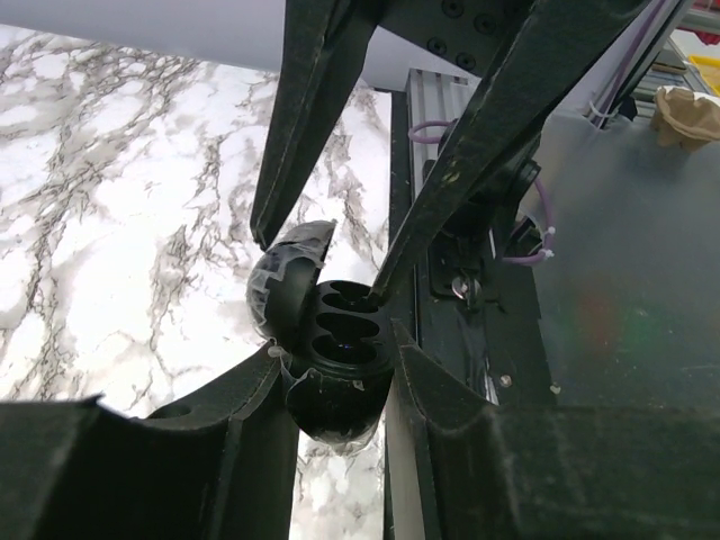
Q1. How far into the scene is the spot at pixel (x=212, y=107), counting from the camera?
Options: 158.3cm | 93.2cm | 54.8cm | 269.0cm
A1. 54.8cm

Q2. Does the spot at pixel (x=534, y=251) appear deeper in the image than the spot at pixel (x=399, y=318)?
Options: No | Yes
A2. Yes

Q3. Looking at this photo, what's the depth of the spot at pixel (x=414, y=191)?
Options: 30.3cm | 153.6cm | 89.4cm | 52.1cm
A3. 52.1cm

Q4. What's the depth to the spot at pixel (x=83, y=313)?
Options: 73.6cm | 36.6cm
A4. 36.6cm

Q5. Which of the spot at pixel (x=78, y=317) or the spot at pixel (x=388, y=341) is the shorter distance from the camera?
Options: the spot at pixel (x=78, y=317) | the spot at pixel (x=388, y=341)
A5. the spot at pixel (x=388, y=341)

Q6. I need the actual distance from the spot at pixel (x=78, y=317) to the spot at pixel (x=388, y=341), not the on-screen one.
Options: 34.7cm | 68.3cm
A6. 34.7cm

